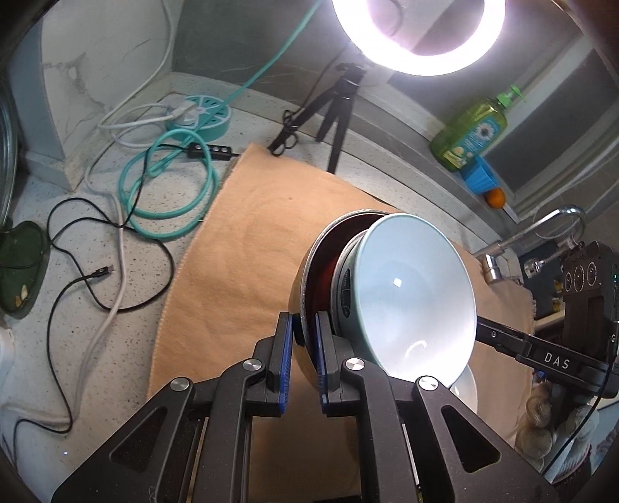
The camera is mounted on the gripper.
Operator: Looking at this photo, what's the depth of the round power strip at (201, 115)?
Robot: Depth: 31.2 cm.
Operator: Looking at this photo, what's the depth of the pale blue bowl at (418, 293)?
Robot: Depth: 13.9 cm.
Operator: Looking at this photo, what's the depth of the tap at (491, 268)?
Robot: Depth: 41.6 cm.
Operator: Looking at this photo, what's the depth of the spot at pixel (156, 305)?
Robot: Depth: 21.6 cm.
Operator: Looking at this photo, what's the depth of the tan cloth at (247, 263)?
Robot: Depth: 24.2 cm.
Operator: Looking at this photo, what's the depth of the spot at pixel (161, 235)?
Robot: Depth: 24.0 cm.
